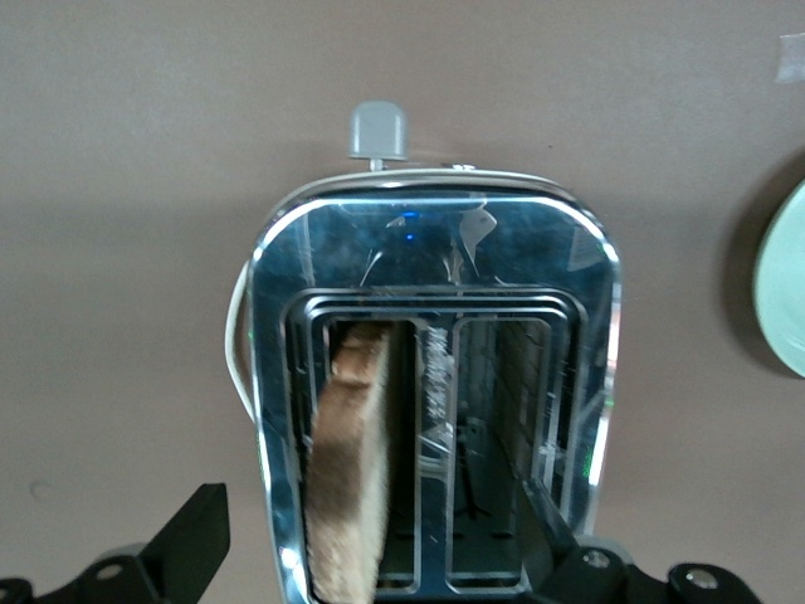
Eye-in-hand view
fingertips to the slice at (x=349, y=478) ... 1 centimetre
